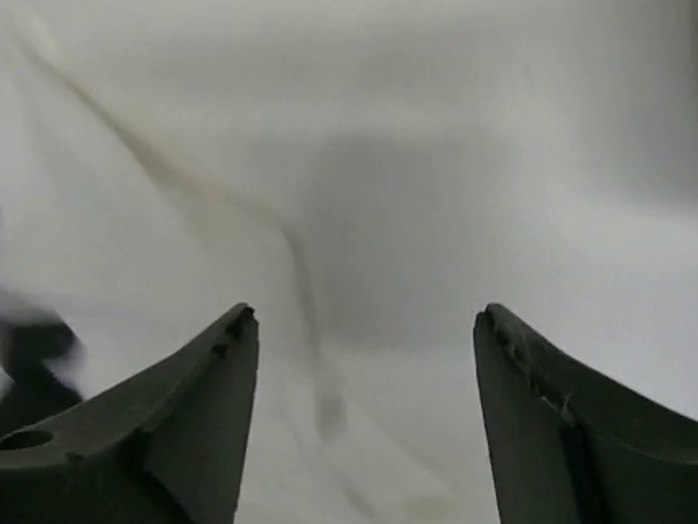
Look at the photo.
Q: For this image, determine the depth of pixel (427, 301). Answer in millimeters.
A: 284 mm
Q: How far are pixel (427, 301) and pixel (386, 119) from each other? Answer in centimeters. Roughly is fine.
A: 8 cm
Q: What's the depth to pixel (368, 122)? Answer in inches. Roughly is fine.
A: 11 in
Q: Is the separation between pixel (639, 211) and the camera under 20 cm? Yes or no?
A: no
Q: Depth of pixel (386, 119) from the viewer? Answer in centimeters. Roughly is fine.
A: 27 cm
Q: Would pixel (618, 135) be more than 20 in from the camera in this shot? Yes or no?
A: no
